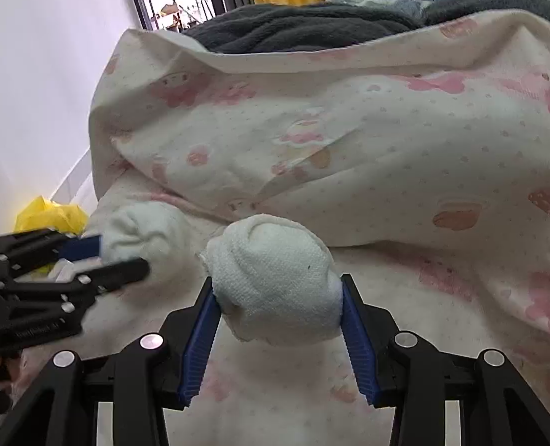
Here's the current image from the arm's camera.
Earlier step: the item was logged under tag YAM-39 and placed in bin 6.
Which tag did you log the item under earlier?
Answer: The item was logged under tag YAM-39.
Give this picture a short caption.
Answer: Robot grippers with crumpled white items
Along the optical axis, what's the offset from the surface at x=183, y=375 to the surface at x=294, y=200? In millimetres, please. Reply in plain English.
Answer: Roughly 152 mm farther from the camera.
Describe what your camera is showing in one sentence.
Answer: Black gripper fingers are around a crumpled white item in front of a pale fabric with pink patches, with another gripper and a similar white item at the left and dark folded fabric at the top.
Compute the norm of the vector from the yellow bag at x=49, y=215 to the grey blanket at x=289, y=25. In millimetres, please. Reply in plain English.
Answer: It's about 1068 mm.
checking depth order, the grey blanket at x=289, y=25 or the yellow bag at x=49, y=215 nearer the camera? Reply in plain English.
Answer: That's the grey blanket.
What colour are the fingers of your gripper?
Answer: Black
